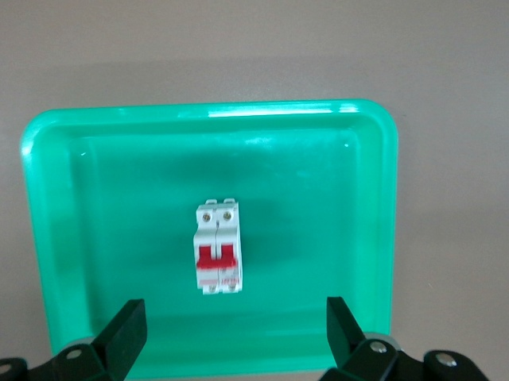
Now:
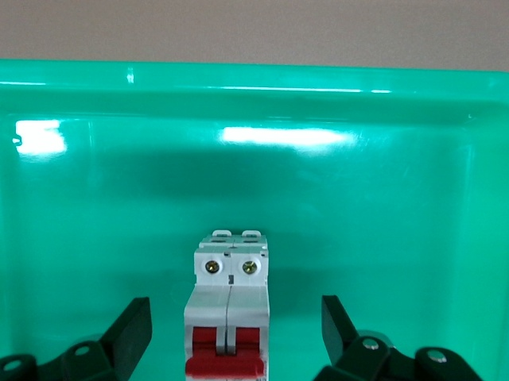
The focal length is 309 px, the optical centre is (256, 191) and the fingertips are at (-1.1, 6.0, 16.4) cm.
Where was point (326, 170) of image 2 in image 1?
[272, 159]
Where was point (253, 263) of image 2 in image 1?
[229, 213]
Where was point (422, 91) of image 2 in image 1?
[322, 111]
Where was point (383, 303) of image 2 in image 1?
[313, 239]
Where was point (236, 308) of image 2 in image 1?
[220, 235]
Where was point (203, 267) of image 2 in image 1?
[202, 218]
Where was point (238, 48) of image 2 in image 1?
[213, 88]
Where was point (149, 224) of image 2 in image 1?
[166, 199]
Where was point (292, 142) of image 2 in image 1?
[250, 144]
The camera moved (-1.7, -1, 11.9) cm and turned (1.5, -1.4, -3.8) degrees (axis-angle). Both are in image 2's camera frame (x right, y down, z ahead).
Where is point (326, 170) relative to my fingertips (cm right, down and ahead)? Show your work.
Match in image 1: (272, 159)
Lens distortion: small
Corrected for the turn = (272, 159) rotated by (-1.5, 1.4, 3.8) degrees = (281, 168)
Disparity in x = 281 - 326 = -45 px
Pixels from centre = 281 - 256 = 25 px
Depth = (focal length * move right - pixels from centre * move ahead) / disparity = (309 * (-1.7) - 25 * 11.9) / (-45) = (-525.3 - 297.5) / (-45) = -822.8 / (-45) = 18.3 cm
Right of the camera = (x - centre x) * depth / focal length = (326 - 256) * 18.3 / 309 = 4.1 cm
Down from the camera = (y - centre y) * depth / focal length = (170 - 191) * 18.3 / 309 = -1.2 cm
Offset = (right, down, depth) - fingertips = (4.1, -1.2, 18.3) - (-1.1, 6.0, 16.4) = (5.2, -7.2, 1.9) cm
Between the fingers? no
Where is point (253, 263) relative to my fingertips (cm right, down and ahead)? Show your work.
Match in image 1: (229, 213)
Lens distortion: small
Corrected for the turn = (229, 213) rotated by (-1.5, 1.4, 3.8) degrees = (235, 220)
Disparity in y = 220 - 263 = -43 px
Pixels from centre = 220 - 191 = 29 px
Depth = (focal length * move down - pixels from centre * move ahead) / disparity = (309 * (-1) - 29 * 11.9) / (-43) = (-309 - 345.1) / (-43) = -654.1 / (-43) = 15.2 cm
Right of the camera = (x - centre x) * depth / focal length = (253 - 256) * 15.2 / 309 = -0.1 cm
Down from the camera = (y - centre y) * depth / focal length = (263 - 191) * 15.2 / 309 = 3.5 cm
Offset = (right, down, depth) - fingertips = (-0.1, 3.5, 15.2) - (-1.1, 6.0, 16.4) = (1.0, -2.5, -1.2) cm
Between the fingers? no
